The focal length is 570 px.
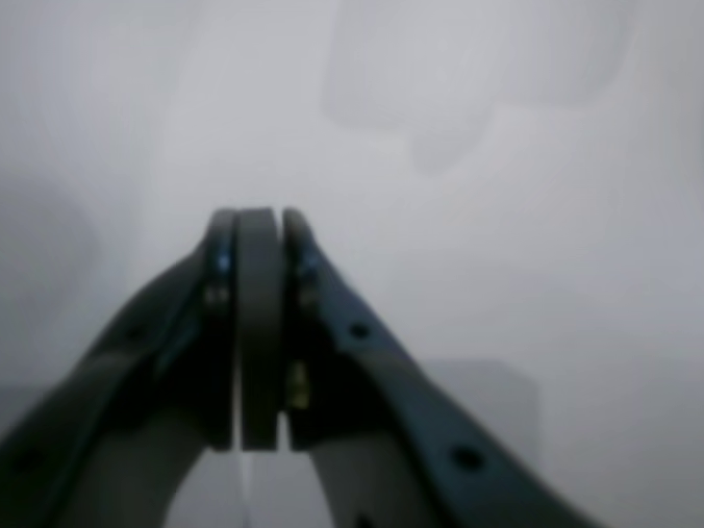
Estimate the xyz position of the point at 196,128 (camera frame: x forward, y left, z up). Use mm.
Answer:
(155, 44, 38)

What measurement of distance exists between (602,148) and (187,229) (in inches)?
4.70

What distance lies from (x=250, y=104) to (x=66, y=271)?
7.1 centimetres

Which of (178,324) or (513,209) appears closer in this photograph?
(178,324)

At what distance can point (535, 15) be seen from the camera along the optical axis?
16.9cm

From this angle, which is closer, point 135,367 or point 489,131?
point 135,367

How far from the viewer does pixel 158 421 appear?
7.8 cm

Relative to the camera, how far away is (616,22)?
0.173 metres

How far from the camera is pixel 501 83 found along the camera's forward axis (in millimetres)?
169

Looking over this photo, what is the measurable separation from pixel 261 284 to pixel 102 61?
3.85 inches

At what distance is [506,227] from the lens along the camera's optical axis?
0.566ft

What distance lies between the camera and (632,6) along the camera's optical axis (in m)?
0.173

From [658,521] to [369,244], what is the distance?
120 mm

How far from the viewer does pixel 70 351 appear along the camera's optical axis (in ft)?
0.503

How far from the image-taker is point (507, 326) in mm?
174

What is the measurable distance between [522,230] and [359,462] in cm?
11.0

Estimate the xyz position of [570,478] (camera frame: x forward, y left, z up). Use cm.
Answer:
(18.0, -6.3, -6.4)

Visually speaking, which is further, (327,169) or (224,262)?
(327,169)

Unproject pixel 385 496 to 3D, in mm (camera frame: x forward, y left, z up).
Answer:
(72, -4, -29)

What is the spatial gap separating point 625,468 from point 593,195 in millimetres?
81

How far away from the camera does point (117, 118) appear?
0.152 metres
